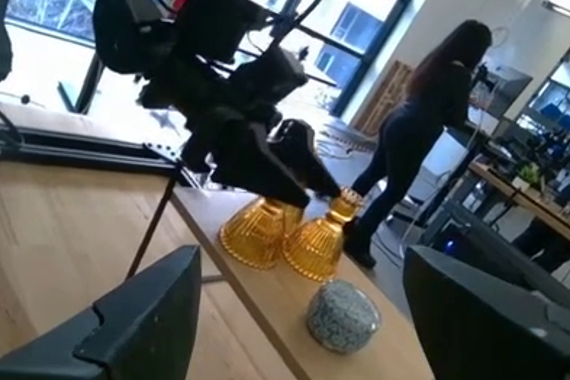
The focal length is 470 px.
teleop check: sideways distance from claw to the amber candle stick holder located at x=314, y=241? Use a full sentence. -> Measured sideways from the fingers, the position of the amber candle stick holder located at x=314, y=241 is 3.9 cm to the right.
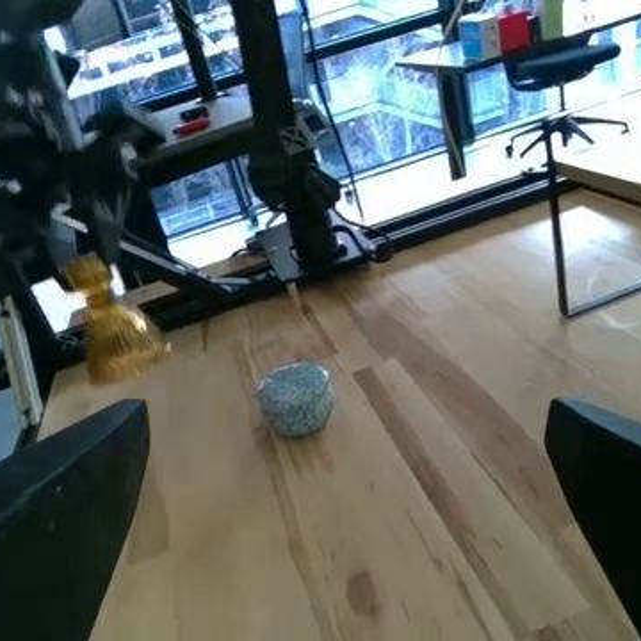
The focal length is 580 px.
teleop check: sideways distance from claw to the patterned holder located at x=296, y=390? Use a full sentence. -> Measured sideways from the fingers, the position of the patterned holder located at x=296, y=390 is 1.9 cm to the left.
